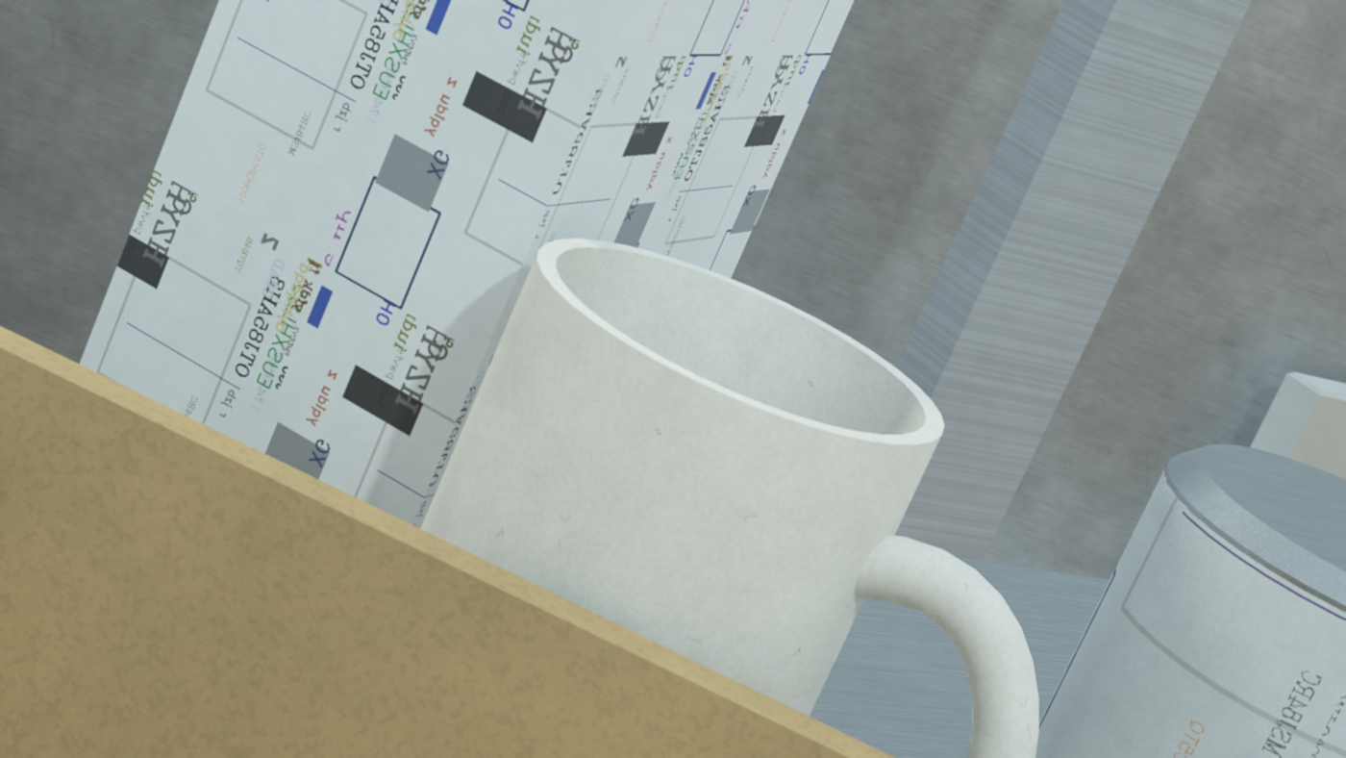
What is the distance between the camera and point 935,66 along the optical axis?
9.101 ft

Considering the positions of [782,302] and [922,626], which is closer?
[782,302]

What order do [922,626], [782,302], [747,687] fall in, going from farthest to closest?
[922,626] > [782,302] > [747,687]

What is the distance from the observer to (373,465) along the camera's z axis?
0.508 m

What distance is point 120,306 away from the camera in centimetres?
52.4

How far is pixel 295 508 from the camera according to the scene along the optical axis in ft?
1.457

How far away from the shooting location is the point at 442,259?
0.499m

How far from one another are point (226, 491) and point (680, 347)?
0.299 feet

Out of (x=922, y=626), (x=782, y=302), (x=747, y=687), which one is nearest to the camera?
(x=747, y=687)

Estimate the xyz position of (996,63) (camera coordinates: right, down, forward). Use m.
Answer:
(0.288, -0.280, 2.775)

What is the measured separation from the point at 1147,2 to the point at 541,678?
1529 mm

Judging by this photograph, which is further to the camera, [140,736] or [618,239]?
[618,239]

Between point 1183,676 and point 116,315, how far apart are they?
187 mm

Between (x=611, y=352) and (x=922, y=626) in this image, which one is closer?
(x=611, y=352)

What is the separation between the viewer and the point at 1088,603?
2.701 feet

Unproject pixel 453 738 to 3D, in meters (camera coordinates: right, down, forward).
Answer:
(-0.031, 0.051, 0.446)

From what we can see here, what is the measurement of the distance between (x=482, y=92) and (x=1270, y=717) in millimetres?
161

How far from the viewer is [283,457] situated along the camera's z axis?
1.688 feet

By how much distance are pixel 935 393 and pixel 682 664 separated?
153.9 cm

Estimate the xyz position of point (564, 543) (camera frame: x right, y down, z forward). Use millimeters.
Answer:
(-16, 24, 452)

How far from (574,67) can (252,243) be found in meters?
0.065

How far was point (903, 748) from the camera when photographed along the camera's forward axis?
0.668m

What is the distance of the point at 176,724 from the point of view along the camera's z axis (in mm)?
454
